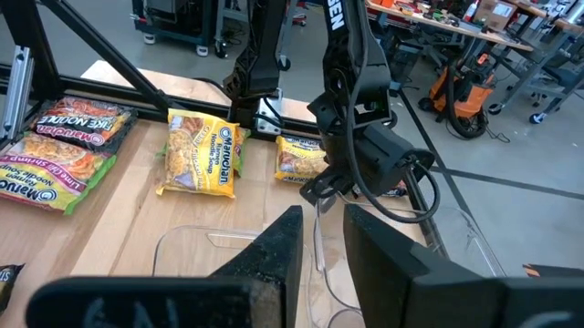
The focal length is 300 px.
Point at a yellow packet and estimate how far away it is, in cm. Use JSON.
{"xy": [202, 135], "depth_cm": 49.0}
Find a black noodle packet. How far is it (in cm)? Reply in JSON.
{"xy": [88, 123], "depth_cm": 49.4}
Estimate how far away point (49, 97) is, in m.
0.532
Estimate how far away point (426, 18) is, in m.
2.620
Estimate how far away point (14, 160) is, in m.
0.404
